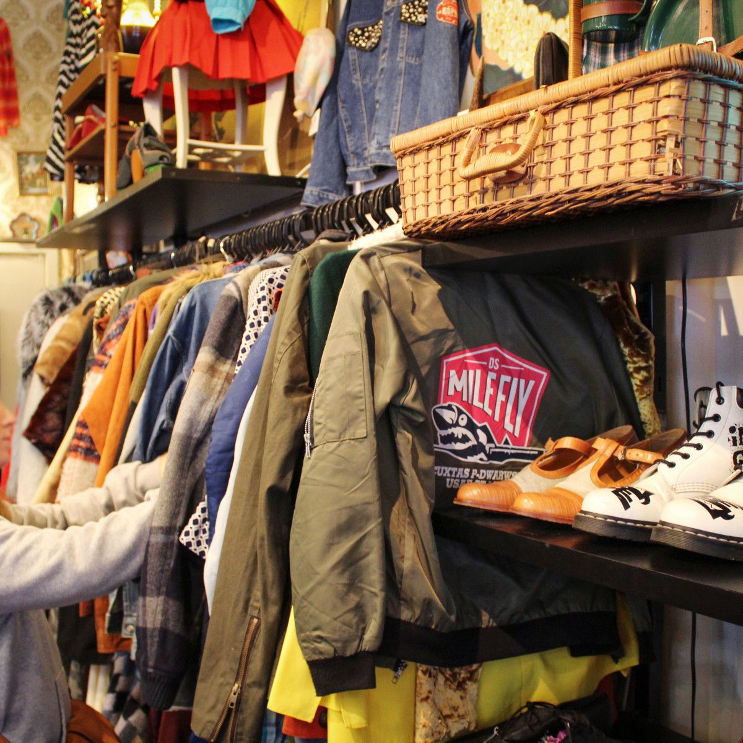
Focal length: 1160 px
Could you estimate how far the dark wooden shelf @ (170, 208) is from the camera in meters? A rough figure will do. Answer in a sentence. The camera is 3.0 m from the dark wooden shelf @ (170, 208).
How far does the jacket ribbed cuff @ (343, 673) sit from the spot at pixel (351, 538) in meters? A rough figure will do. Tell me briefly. approx 0.2 m
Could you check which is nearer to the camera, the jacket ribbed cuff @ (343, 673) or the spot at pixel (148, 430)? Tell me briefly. The jacket ribbed cuff @ (343, 673).
